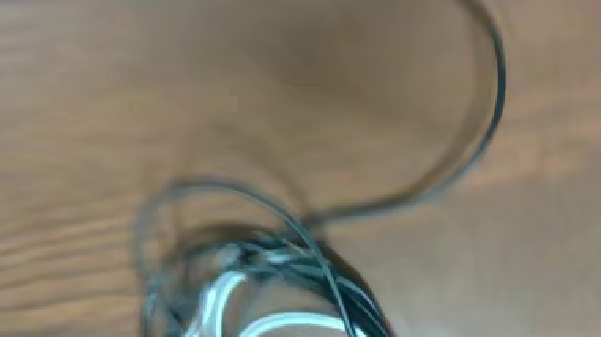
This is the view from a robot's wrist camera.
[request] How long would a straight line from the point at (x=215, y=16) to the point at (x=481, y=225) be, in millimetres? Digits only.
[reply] 206
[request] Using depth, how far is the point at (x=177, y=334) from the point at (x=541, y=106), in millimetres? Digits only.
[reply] 253
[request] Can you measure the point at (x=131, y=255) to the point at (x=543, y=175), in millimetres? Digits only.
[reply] 248
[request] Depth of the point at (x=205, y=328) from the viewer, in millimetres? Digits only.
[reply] 299
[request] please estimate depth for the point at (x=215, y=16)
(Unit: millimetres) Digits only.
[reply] 328
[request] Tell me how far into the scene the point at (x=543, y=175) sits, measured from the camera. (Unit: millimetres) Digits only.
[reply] 291
